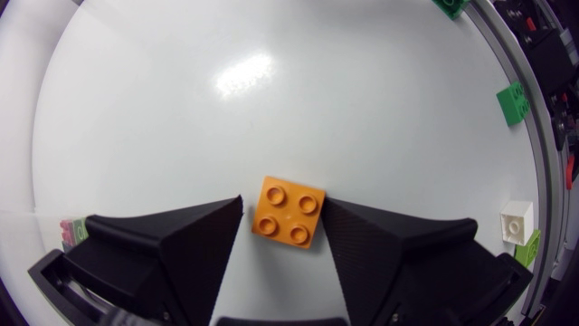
Input: What is the maximum extent of the bright oblong glare?
Output: 1.6 in.
Input: Camera-to-bright oblong glare range?
Output: 5.2 in.
